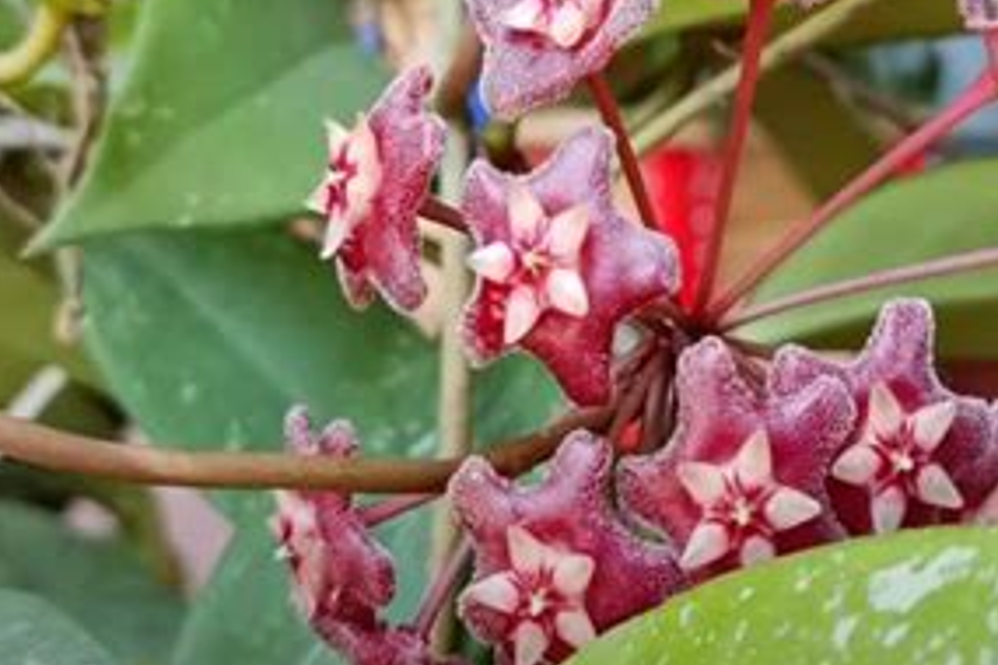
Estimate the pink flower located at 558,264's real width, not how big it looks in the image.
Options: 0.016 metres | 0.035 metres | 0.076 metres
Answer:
0.016 metres
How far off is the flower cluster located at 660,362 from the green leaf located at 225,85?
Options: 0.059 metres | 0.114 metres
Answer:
0.059 metres
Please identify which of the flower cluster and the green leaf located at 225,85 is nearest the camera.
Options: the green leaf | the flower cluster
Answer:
the flower cluster
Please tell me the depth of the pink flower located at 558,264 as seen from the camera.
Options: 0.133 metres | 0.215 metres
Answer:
0.215 metres
